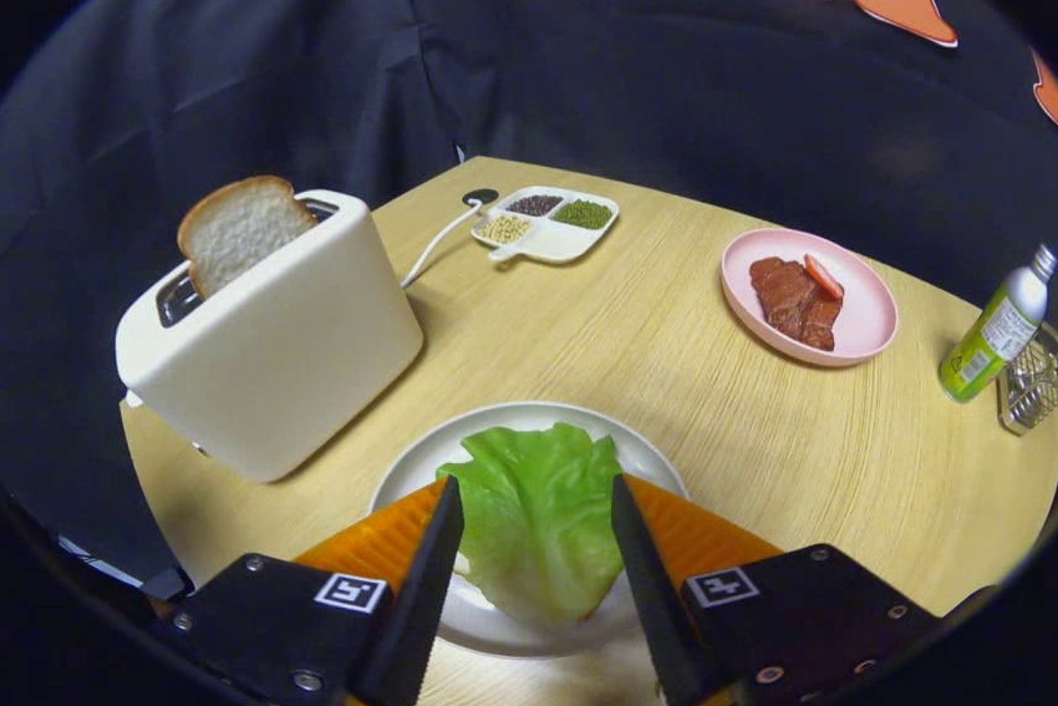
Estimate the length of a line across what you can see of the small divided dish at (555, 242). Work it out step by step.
Real size ≈ 16.1 cm
Edges: (481, 220), (610, 227)
Size in pixels = √((610 − 481)² + (227 − 220)²) = 129 px
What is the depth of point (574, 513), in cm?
21.7
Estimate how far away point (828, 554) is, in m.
0.061
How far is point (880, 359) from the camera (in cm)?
28.8
